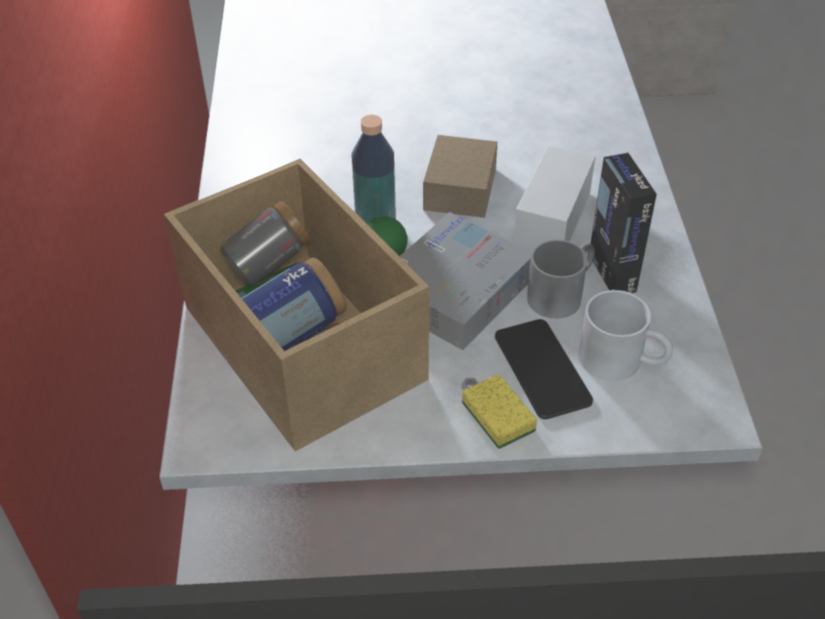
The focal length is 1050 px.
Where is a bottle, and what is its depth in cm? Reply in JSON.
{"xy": [373, 172], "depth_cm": 145.9}
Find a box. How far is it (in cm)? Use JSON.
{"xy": [553, 198], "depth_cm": 149.3}
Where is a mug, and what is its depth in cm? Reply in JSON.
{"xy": [558, 290], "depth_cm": 138.9}
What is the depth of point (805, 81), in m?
3.42
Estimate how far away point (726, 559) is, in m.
0.97
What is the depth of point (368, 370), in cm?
126.4
